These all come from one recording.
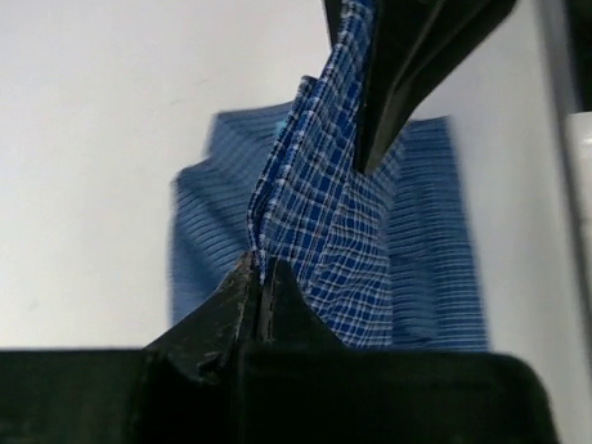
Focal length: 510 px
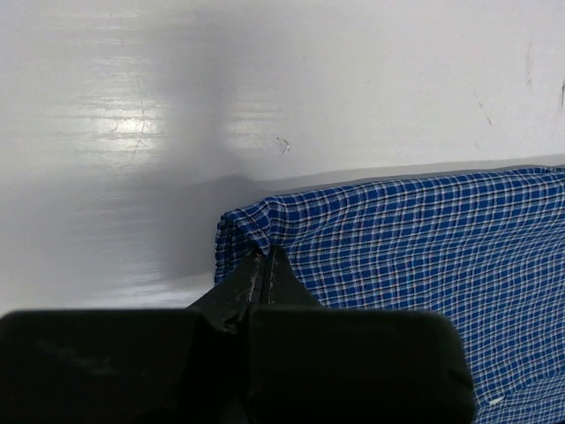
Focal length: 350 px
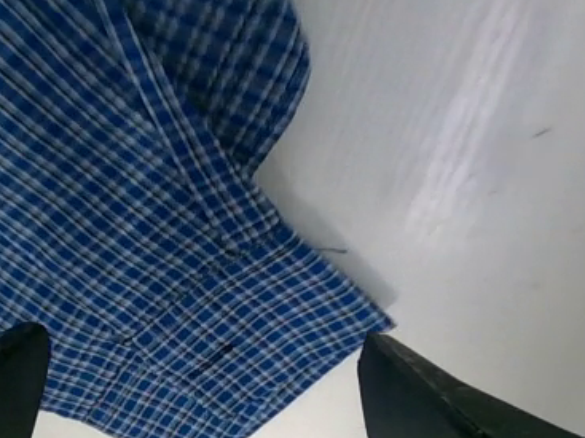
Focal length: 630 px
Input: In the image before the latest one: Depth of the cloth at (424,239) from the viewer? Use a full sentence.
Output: Looking through the camera, the cloth at (424,239) is about 0.167 metres away.
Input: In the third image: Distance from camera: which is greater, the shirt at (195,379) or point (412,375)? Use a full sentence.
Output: When the shirt at (195,379) and point (412,375) are compared by camera distance, the farther is the shirt at (195,379).
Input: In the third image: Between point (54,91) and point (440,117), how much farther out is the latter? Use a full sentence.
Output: The depth of point (440,117) exceeds that of point (54,91) by 0.024 metres.
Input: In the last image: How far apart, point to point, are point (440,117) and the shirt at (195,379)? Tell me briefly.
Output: Straight-line distance, point (440,117) to the shirt at (195,379): 0.113 metres.
